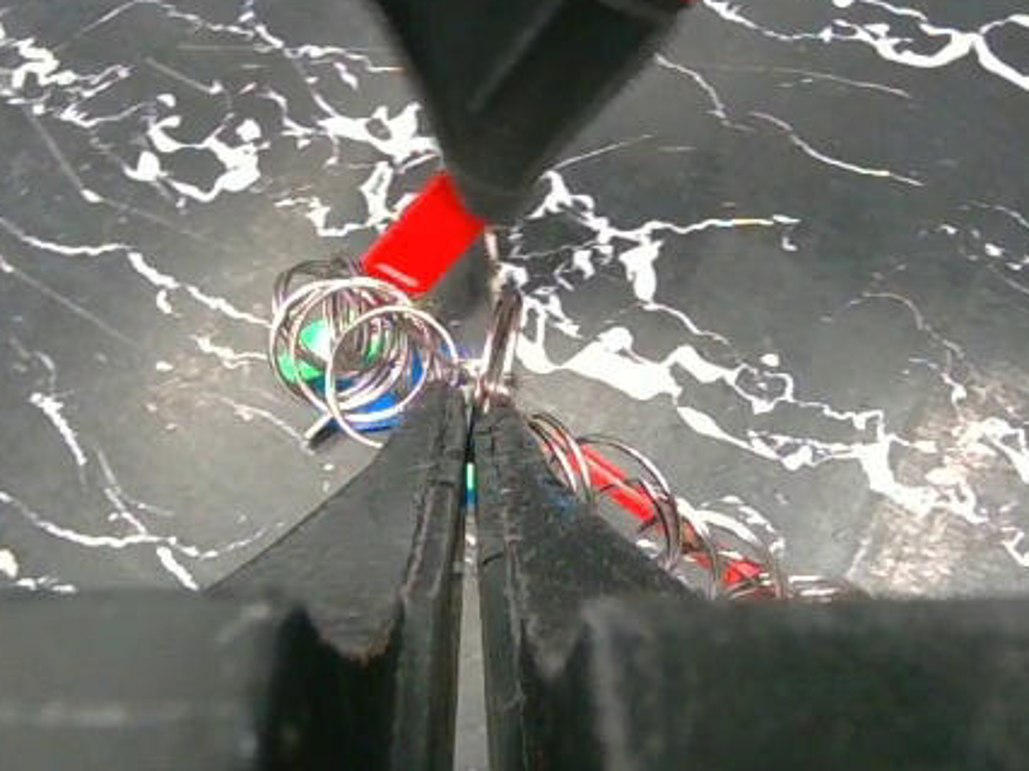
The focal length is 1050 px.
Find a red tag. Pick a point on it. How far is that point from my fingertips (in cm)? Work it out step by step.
Where the fingertips would meet: pixel (468, 406), depth ≈ 14.9 cm
Red tag: pixel (437, 230), depth ≈ 26.6 cm
Forward = object depth - fingertip depth = 26.6 - 14.9 = 11.7 cm
Right of the fingertips ≈ -1.0 cm
Down from the fingertips ≈ -3.1 cm
Straight-line distance = √(forward² + right² + down²) = √(11.7² + (-1.0)² + (-3.1)²) = 12.1 cm
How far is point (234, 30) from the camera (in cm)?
34.4
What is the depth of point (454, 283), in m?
0.308
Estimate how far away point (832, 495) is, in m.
0.280
